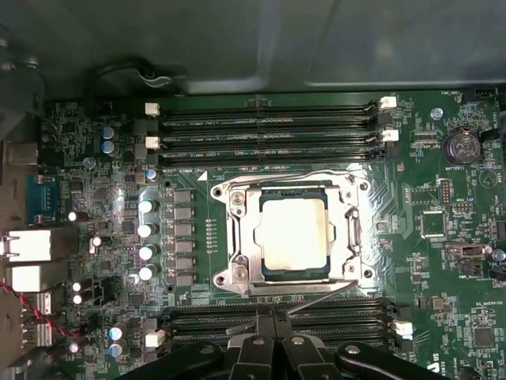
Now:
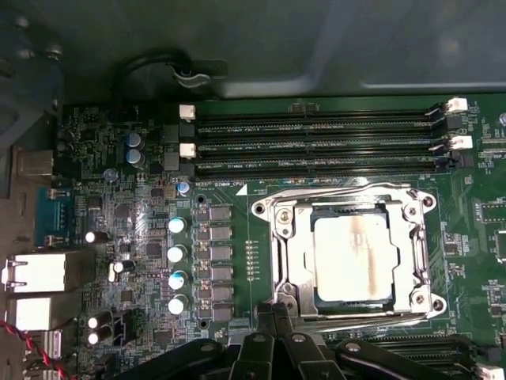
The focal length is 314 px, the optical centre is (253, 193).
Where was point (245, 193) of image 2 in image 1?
[205, 178]
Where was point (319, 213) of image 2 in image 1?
[268, 196]
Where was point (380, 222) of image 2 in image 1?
[320, 204]
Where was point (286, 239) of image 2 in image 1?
[239, 218]
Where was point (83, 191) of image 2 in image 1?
[66, 177]
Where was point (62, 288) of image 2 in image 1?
[48, 258]
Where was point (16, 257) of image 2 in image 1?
[10, 233]
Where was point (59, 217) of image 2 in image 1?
[46, 199]
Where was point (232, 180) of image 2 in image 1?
[194, 168]
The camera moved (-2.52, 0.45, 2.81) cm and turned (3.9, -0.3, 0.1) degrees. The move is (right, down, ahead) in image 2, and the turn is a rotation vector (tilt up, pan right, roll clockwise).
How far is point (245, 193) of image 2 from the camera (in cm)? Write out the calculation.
Same point in image 1: (205, 178)
Lens distortion: small
With the camera's turn undone = (205, 178) rotated by (-3.9, 0.3, -0.1) degrees = (207, 199)
Disparity in x = 207 − 245 = -38 px
Pixels from centre = 207 − 253 = -46 px
Depth = (focal length × move right − pixels from centre × move ahead) / disparity = (314 × (-2.52) − (-46) × 2.81) / (-38) = (-791.28 − (-129.26)) / (-38) = -662.02 / (-38) = 17.4 cm
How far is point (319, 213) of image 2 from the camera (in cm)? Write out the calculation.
Same point in image 1: (268, 196)
Lens distortion: small
With the camera's turn undone = (268, 196) rotated by (-3.9, 0.3, -0.1) degrees = (270, 217)
Disparity in x = 270 − 319 = -49 px
Pixels from centre = 270 − 253 = 17 px
Depth = (focal length × move right − pixels from centre × move ahead) / disparity = (314 × (-2.52) − 17 × 2.81) / (-49) = (-791.28 − 47.77) / (-49) = -839.05 / (-49) = 17.1 cm
